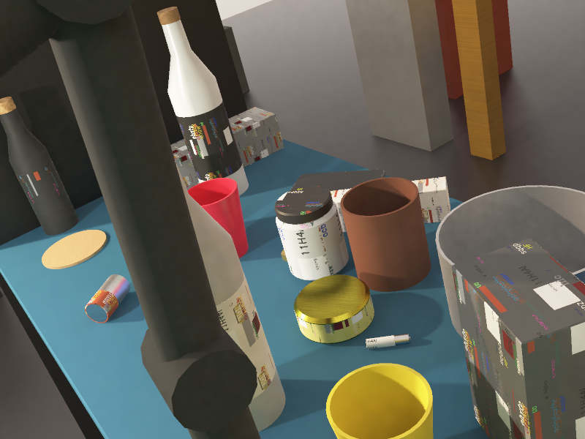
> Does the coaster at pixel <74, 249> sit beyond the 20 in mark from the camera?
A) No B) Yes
B) Yes
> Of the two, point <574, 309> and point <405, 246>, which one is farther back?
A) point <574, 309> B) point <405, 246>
B) point <405, 246>
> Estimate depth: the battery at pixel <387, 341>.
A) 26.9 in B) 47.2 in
A) 26.9 in
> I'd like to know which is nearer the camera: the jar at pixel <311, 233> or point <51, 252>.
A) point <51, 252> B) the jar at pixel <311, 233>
B) the jar at pixel <311, 233>
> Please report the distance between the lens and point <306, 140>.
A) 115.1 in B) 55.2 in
A) 115.1 in
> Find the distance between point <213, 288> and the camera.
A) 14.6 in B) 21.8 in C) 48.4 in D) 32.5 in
B) 21.8 in
